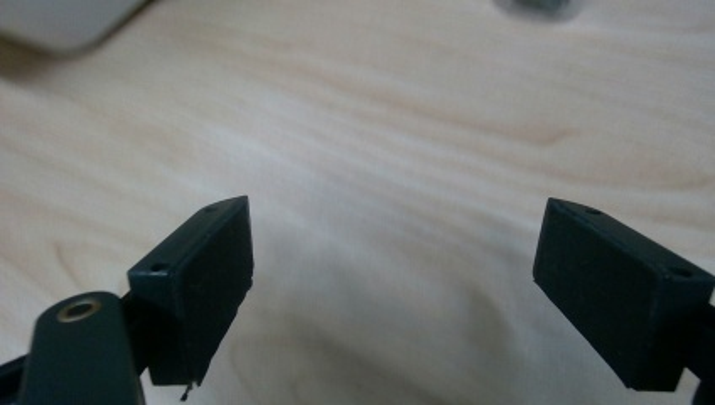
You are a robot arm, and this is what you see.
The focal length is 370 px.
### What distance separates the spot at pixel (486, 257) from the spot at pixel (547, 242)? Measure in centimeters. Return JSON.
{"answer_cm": 3.2}

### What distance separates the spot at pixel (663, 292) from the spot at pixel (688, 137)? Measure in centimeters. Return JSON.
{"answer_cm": 12.5}

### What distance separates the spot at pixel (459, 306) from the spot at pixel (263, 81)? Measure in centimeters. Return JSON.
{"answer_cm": 12.9}

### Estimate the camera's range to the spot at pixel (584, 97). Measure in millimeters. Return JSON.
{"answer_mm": 160}

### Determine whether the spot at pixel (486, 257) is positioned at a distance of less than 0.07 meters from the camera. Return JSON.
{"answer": false}

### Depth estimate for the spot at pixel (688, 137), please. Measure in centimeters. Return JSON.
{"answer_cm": 14.7}

